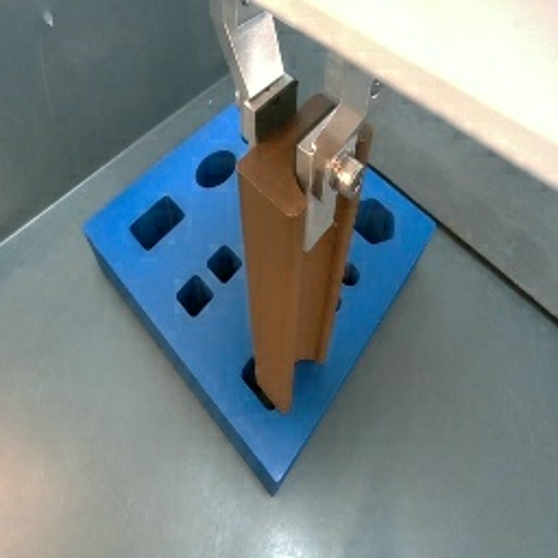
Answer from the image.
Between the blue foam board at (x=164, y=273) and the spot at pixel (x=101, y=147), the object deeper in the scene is the spot at pixel (x=101, y=147).
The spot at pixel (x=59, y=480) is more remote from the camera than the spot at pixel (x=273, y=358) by 66 millimetres.
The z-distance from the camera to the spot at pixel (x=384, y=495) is 266 millimetres.
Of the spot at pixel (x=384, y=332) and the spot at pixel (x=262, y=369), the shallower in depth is the spot at pixel (x=262, y=369).
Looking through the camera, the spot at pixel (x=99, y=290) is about 326 millimetres away.
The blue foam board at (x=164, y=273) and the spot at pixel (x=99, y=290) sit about 91 millimetres from each other.
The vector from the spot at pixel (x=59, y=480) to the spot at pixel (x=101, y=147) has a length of 265 millimetres.
